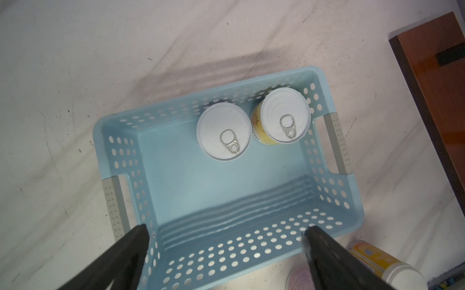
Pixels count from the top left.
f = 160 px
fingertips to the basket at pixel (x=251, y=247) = 15.3 centimeters.
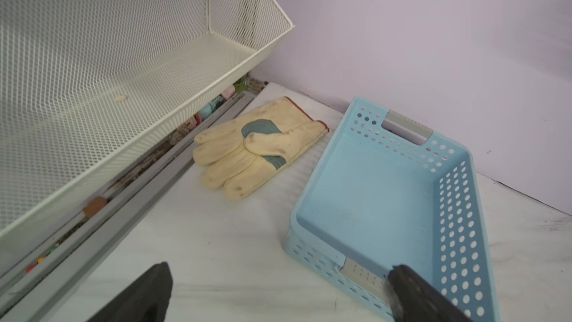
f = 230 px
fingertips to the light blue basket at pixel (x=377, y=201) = 32.6 centimeters.
